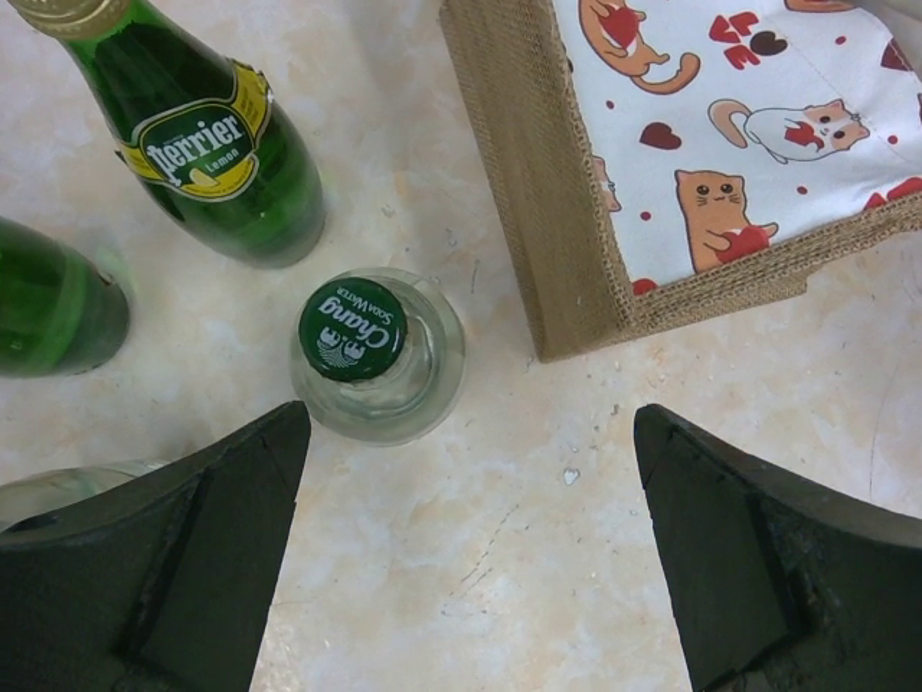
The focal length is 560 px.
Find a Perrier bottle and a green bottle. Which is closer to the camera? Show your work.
Perrier bottle: pixel (216, 152), depth ≈ 19.3 cm
Green bottle: pixel (62, 313), depth ≈ 24.5 cm
Compare the depths: 19.3 < 24.5
Answer: Perrier bottle
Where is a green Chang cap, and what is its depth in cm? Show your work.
Position in the image: (353, 320)
Edge pixels: (298, 329), (405, 329)
Size in the image = 405 - 298 = 107 px
Actual size ≈ 2.6 cm
Distance from the camera = focal length * actual size / size in the image = 560 * 2.6 / 107 = 13.6 cm
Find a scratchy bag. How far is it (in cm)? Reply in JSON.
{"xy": [686, 154], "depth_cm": 19.8}
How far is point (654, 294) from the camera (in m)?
0.187
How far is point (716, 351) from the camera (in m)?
0.314
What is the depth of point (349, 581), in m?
0.290
